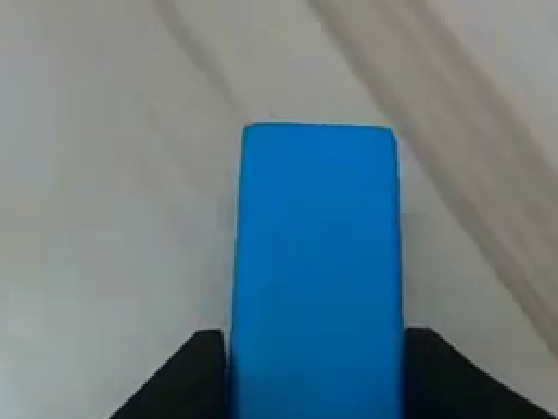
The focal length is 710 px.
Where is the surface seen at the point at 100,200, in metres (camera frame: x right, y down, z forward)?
(-0.031, -0.001, 0.122)

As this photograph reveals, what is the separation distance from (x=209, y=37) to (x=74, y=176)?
40 millimetres

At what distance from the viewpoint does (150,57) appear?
5.32 inches

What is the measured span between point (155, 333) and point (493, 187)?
2.76 inches

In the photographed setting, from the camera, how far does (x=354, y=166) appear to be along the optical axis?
0.336 ft

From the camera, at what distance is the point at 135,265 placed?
0.118m

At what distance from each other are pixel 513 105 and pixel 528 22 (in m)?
0.022

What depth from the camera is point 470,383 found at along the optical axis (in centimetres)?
8.6

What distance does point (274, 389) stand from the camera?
0.090 meters

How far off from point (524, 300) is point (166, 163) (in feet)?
0.227

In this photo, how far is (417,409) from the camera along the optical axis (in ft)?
0.282

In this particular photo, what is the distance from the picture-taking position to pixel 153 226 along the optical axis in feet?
0.399

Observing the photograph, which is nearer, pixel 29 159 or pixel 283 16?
pixel 29 159

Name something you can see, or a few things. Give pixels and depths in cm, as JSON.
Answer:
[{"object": "blue bar block", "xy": [320, 348], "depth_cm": 9.3}]

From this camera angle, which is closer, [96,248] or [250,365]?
[250,365]

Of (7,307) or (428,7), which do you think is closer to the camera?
(7,307)

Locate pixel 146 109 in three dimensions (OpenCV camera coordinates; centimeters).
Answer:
(-2.5, -1.9, 13.1)

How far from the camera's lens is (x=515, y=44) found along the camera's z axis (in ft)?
0.503
